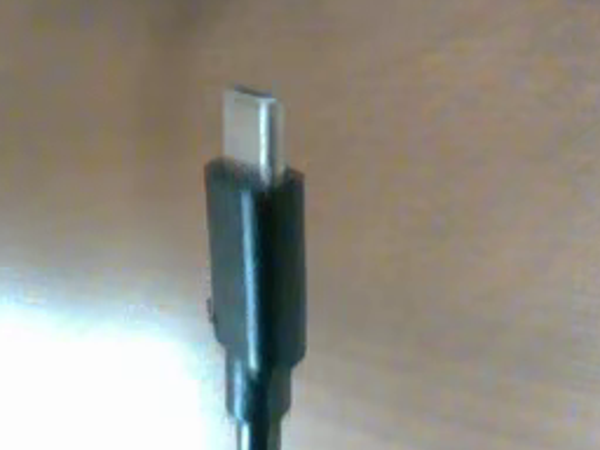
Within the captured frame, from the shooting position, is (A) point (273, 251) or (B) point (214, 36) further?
(B) point (214, 36)

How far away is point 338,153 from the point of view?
18.8 cm

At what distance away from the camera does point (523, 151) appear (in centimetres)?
16.8

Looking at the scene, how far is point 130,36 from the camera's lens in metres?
0.206

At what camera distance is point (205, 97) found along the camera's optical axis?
201mm

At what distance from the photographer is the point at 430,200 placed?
7.13 inches

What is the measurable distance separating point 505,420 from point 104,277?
12.8cm

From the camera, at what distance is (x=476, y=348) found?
18.8cm

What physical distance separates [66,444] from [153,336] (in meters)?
0.074

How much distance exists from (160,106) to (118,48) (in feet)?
0.066

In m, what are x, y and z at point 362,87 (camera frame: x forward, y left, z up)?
(0.180, -0.014, 0.032)

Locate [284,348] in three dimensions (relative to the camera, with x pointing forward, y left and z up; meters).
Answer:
(0.091, 0.002, -0.015)

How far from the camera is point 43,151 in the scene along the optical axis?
0.235m

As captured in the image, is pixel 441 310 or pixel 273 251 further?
pixel 441 310

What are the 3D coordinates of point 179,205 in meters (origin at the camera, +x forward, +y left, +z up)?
(0.217, 0.035, 0.006)

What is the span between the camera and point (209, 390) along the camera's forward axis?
0.235 m

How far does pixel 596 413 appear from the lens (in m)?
0.179

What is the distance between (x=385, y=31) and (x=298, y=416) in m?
0.112

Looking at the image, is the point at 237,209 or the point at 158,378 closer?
the point at 237,209

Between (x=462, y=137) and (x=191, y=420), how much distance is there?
0.429 feet

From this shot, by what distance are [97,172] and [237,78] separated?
6.0 centimetres

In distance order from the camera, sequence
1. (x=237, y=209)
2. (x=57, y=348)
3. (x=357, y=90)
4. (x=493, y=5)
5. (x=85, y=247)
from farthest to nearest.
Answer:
1. (x=57, y=348)
2. (x=85, y=247)
3. (x=357, y=90)
4. (x=493, y=5)
5. (x=237, y=209)

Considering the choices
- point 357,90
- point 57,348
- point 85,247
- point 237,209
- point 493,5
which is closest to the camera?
point 237,209
